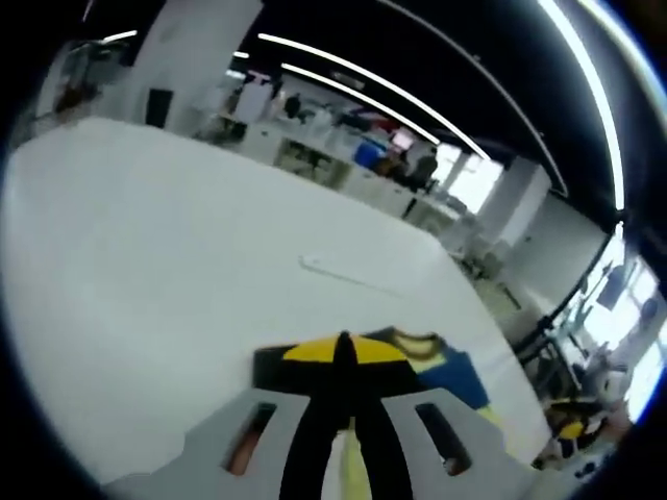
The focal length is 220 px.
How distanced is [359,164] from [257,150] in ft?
3.632

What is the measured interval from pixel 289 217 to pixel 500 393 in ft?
2.457

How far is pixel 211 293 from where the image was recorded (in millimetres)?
290

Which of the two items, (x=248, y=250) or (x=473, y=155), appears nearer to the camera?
(x=248, y=250)

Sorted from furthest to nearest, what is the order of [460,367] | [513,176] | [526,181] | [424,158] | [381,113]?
[381,113]
[424,158]
[513,176]
[526,181]
[460,367]

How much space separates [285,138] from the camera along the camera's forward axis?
6.621 ft

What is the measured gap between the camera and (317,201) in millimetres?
804

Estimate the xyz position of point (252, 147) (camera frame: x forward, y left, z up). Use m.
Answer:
(1.957, 0.910, 0.980)

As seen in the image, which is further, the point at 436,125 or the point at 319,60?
the point at 436,125

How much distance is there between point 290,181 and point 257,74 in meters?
4.714

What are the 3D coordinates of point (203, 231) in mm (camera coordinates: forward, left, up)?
(387, 283, 26)

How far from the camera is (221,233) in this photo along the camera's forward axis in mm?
411

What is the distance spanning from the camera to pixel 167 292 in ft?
0.801

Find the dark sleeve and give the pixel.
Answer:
(275, 365)

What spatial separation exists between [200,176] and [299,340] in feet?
1.866

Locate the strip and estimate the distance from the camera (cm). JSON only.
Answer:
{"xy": [344, 276], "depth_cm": 49.3}

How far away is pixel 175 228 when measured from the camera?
0.349m

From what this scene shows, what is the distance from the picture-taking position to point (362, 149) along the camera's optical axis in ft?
7.570

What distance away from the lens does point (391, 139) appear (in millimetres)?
4791
